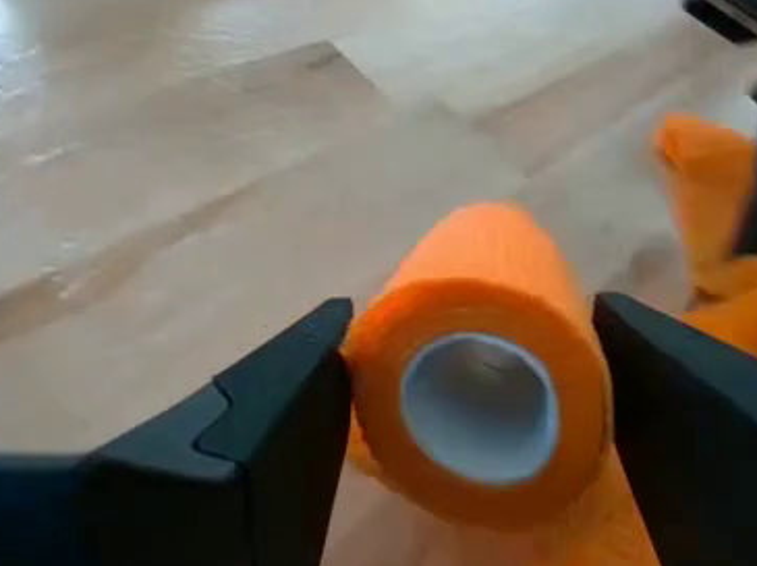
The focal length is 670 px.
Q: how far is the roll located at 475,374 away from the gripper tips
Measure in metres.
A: approx. 0.018 m
